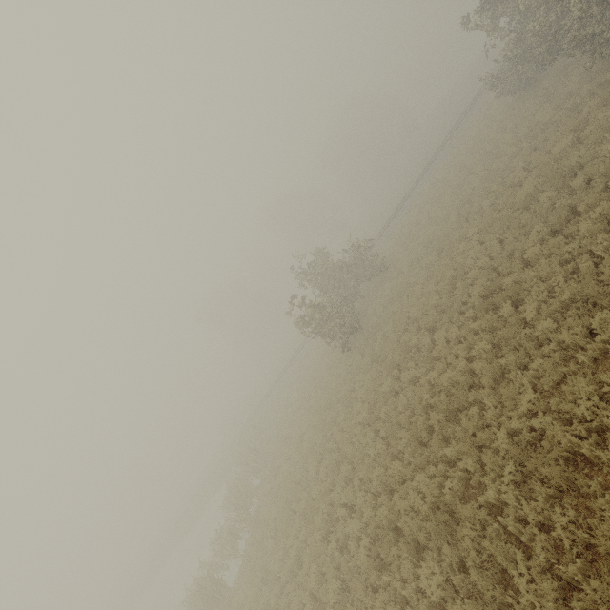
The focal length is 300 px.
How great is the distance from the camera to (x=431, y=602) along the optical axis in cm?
717

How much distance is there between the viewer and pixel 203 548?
93.4ft

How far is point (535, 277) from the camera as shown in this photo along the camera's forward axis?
34.1ft

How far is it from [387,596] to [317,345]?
2399 cm

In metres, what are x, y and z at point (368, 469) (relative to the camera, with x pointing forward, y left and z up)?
(11.38, -2.37, -6.14)

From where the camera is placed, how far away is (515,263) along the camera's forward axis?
11.5 meters

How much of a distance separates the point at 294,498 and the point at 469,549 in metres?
11.4

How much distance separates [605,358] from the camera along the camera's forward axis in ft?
23.2

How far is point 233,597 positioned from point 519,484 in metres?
16.5

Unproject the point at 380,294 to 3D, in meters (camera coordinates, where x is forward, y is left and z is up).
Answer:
(24.19, -6.01, 0.79)

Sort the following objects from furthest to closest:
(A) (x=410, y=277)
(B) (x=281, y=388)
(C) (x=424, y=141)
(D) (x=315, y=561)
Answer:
(C) (x=424, y=141) > (B) (x=281, y=388) > (A) (x=410, y=277) > (D) (x=315, y=561)

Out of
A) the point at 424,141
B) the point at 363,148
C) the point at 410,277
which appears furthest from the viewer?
the point at 363,148

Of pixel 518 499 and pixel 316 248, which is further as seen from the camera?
pixel 316 248

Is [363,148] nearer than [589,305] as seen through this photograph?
No

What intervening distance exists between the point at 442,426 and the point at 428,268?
10.7 meters

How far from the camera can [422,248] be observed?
2078 cm

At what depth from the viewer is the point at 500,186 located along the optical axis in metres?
15.6
